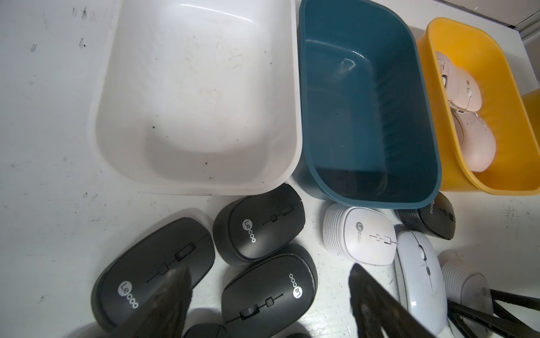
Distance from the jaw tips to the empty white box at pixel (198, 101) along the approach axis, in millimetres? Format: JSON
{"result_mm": 166}
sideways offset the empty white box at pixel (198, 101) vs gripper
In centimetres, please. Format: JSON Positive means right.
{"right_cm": -8.2}
